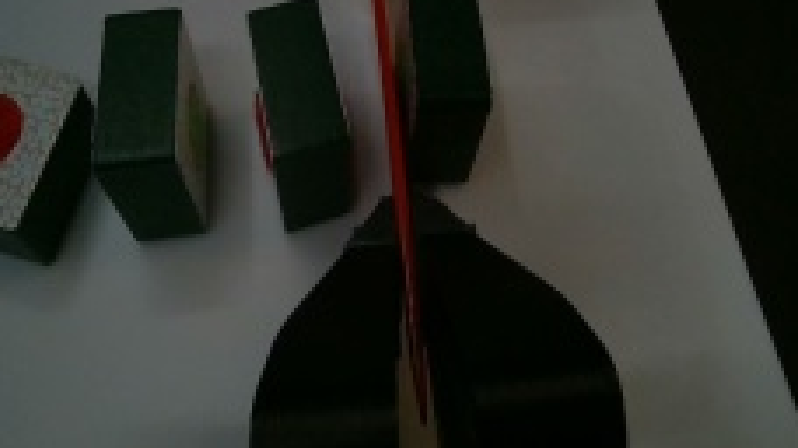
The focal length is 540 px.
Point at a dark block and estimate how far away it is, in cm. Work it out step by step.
Position in the image: (306, 127)
Edge pixels: (264, 122), (342, 103)
Size in pixels = √((342 − 264)² + (122 − 103)²) = 80 px
True size ≈ 1.9 cm
Distance = focal length × true size / size in pixels = 540 × 1.9 / 80 = 12.8 cm
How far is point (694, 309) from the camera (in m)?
0.15
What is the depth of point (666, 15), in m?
0.19
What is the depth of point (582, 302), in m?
0.15
